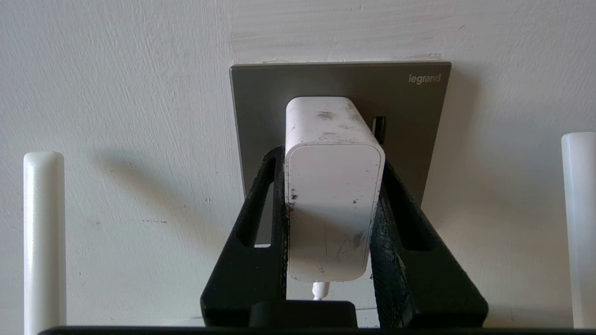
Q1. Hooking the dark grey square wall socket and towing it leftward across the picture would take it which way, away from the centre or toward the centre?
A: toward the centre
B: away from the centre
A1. A

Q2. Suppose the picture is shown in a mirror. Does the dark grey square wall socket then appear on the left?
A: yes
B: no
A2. A

